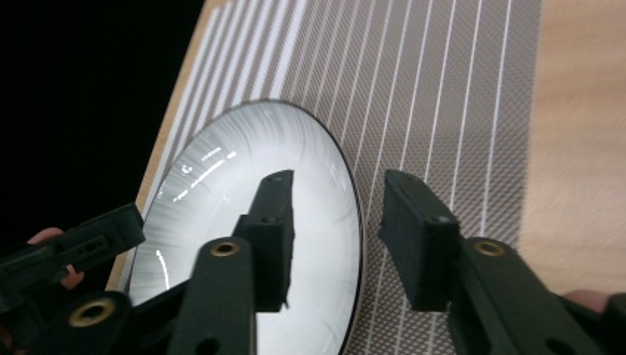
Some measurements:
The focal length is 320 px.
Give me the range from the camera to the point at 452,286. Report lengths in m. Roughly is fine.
~0.07 m

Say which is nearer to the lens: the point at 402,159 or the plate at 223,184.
the point at 402,159

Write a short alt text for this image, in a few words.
Gripper over plate on striped placemat

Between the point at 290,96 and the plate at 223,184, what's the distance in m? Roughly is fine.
~0.08 m

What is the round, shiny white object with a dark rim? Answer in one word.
Plate

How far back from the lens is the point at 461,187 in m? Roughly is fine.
~0.13 m

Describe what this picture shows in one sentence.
A black gripper is held open over a glossy white plate with a dark rim, which sits on a striped grey and white placemat on a wooden table.

